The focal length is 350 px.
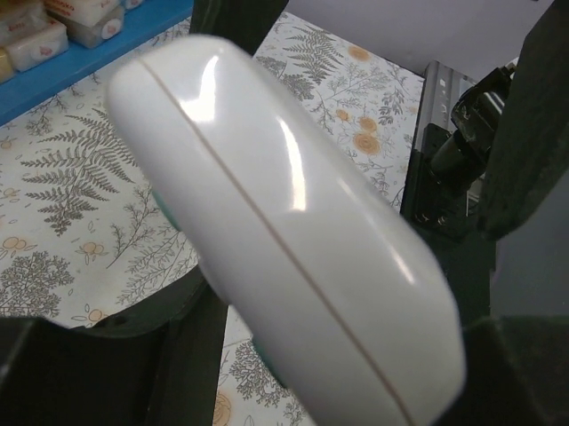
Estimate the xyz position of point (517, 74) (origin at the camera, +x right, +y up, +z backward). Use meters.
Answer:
(0.065, 0.039, -0.093)

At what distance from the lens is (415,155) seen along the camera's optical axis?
0.48 meters

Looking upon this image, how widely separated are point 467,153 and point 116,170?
0.40 m

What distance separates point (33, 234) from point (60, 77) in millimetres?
189

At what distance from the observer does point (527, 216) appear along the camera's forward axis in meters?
0.07

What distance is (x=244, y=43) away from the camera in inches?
3.56

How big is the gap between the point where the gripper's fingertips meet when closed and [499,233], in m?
0.09

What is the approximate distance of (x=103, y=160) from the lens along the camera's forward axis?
350 mm

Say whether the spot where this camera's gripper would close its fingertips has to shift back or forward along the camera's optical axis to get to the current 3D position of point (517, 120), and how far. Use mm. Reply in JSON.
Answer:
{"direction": "back", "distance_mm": 68}

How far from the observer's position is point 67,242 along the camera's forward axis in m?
0.30

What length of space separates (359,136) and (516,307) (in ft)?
0.92

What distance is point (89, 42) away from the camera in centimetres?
40.2

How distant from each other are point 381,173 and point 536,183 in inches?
15.53

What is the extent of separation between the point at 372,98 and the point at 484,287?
0.31 meters

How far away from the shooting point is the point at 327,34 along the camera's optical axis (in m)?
0.60

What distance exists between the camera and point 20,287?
270 millimetres

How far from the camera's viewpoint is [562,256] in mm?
460

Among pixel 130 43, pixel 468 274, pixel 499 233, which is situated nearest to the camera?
pixel 499 233

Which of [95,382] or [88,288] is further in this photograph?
[88,288]

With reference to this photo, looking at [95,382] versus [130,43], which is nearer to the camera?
[95,382]

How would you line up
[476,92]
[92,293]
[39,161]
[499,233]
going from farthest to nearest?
1. [476,92]
2. [39,161]
3. [92,293]
4. [499,233]

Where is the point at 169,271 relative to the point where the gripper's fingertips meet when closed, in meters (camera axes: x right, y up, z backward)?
(-0.094, -0.031, -0.159)

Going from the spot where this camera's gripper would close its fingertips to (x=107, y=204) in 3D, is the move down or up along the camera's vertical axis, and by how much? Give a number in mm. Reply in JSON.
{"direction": "up", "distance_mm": 29}

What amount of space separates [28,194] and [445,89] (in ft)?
2.07

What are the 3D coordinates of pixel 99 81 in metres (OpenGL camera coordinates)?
(-0.209, 0.158, -0.403)

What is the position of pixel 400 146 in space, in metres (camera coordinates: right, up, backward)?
(0.173, 0.098, -0.490)
